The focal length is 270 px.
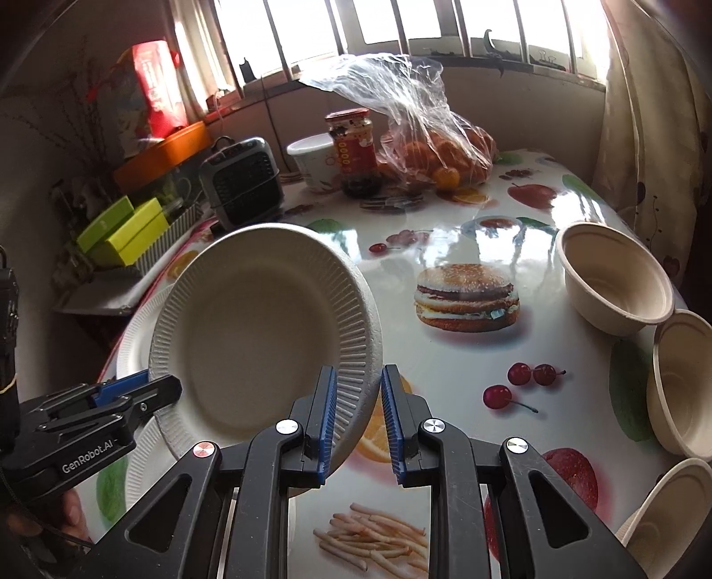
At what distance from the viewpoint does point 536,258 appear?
0.782 feet

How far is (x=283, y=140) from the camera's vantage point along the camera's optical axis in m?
0.595

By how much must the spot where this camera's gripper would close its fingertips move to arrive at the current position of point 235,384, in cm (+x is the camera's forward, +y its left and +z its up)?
(2.4, 7.6, -1.4)

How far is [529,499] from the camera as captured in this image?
0.140 ft

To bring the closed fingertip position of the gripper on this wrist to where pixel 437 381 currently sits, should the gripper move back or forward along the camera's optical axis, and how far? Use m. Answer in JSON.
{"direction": "forward", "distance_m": 0.050}

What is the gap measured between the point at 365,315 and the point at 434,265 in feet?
0.495

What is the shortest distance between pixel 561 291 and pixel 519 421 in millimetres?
136

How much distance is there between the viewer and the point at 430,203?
1.150 ft

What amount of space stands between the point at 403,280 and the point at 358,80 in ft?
1.158

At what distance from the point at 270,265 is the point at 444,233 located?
0.680 ft

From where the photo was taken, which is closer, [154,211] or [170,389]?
[170,389]

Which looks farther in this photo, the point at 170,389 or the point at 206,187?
the point at 206,187

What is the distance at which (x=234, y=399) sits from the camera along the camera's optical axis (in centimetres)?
14.9

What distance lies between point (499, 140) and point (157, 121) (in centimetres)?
82.1

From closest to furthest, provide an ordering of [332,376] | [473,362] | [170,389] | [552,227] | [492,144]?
[332,376]
[170,389]
[473,362]
[552,227]
[492,144]

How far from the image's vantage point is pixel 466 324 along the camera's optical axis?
0.206 m

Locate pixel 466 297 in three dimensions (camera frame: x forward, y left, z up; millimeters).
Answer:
(225, -97, 5)

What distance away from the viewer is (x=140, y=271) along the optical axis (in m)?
0.410

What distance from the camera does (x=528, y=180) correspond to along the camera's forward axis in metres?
0.356

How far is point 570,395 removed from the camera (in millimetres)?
141

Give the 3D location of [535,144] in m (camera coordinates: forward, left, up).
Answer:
(0.464, -0.426, 0.373)

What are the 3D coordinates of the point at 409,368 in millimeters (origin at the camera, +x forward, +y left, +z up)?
(191, -39, -47)

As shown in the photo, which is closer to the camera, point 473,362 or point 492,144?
point 473,362

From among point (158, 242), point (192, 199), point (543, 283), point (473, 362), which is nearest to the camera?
point (473, 362)

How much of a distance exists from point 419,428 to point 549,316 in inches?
7.29

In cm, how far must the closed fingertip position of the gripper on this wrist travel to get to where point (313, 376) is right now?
2.8

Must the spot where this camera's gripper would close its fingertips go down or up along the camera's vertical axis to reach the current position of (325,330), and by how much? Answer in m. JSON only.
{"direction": "up", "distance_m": 0.021}
